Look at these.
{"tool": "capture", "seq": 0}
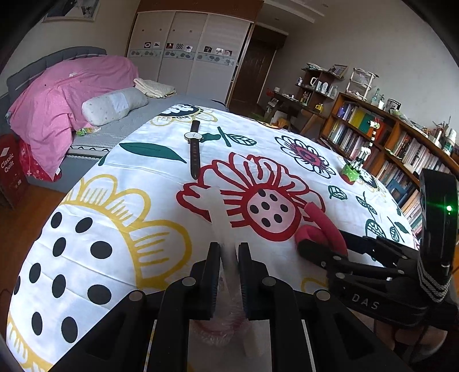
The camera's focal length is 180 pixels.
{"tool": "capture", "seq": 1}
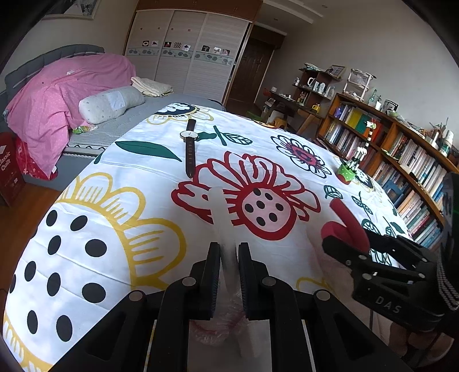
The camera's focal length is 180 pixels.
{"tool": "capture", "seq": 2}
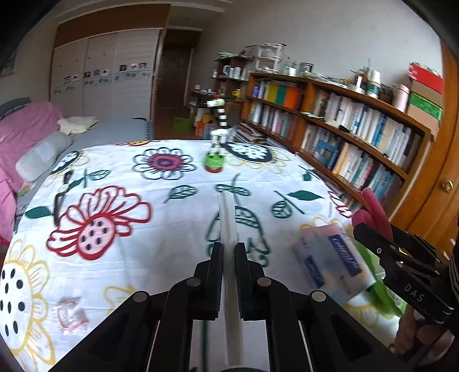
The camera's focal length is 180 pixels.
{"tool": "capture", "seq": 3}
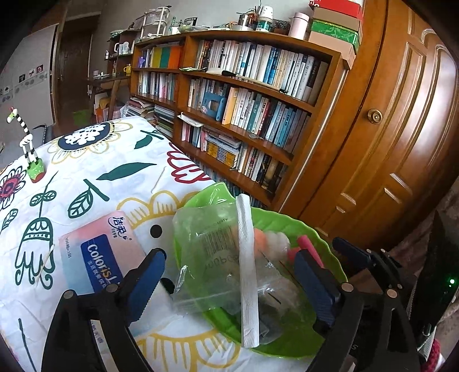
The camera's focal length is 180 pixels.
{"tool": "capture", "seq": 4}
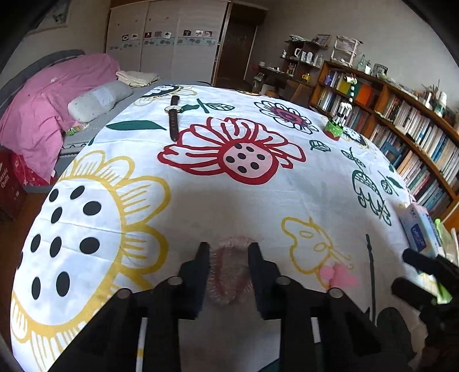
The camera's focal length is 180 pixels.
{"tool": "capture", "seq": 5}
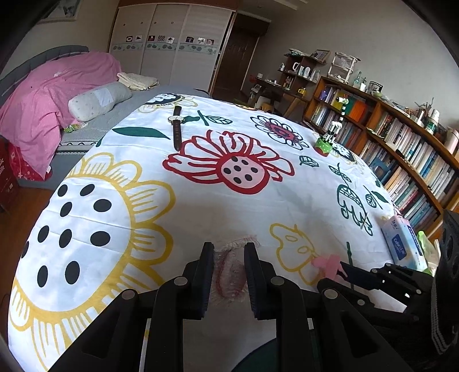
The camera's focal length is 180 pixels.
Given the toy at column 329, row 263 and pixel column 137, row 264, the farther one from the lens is the toy at column 329, row 263.
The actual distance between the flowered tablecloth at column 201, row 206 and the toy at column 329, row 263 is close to 14.7 cm.
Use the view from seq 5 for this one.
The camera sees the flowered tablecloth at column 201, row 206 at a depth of 18.1 cm.
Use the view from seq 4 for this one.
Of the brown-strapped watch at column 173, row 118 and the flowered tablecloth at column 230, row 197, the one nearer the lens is the flowered tablecloth.
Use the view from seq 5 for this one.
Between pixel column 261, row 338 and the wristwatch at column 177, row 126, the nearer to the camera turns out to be pixel column 261, row 338.
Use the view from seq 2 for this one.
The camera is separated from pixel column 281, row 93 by 125.1 cm.
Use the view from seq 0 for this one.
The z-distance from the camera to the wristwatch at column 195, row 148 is 22.6 cm.
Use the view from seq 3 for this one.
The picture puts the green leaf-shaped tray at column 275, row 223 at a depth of 23.9 cm.
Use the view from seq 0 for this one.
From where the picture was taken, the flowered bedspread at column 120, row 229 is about 13.3 cm away.
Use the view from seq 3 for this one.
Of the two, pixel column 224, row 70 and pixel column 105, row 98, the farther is pixel column 105, row 98.
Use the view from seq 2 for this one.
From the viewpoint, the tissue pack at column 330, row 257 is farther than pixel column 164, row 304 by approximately 12.9 cm.
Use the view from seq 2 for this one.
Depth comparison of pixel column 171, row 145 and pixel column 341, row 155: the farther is pixel column 341, row 155.
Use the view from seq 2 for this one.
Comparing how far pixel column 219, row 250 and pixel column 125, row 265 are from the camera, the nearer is pixel column 219, row 250.
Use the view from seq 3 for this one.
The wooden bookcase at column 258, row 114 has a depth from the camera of 77.2 cm.
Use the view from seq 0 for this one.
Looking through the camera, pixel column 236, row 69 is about 265.7 cm away.
